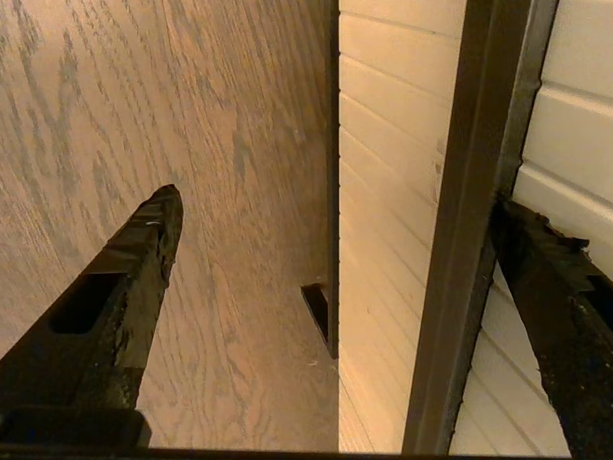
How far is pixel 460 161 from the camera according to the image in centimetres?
12.9

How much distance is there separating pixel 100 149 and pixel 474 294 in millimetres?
310

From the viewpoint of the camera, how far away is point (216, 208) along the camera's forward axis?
0.395 m

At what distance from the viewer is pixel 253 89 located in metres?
0.353

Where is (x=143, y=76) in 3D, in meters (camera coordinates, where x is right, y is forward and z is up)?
(-0.124, 0.322, 0.117)

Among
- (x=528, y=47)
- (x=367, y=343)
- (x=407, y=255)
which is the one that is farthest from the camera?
(x=367, y=343)

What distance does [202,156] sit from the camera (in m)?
0.367

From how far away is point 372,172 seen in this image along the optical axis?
0.222 m

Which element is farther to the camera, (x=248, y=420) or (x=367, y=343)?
(x=248, y=420)

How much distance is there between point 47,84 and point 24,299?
19.7cm

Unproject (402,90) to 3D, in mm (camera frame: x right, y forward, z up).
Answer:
(40, 177, 58)

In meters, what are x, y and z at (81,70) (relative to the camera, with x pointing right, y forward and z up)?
(-0.165, 0.308, 0.116)

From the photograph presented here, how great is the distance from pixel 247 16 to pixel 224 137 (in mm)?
96

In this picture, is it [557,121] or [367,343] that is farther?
[367,343]

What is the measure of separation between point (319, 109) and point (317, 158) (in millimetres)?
46

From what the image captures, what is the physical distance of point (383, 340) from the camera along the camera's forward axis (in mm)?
258

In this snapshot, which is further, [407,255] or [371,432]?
[371,432]

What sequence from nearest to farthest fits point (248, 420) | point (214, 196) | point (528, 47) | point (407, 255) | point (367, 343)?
point (528, 47) < point (407, 255) < point (367, 343) < point (214, 196) < point (248, 420)

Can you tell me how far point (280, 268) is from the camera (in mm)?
455

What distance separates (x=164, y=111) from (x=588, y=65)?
31.0 cm

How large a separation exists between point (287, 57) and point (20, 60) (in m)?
0.194

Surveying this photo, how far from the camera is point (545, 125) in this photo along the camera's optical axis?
10.3 cm

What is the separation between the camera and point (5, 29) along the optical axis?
0.924ft
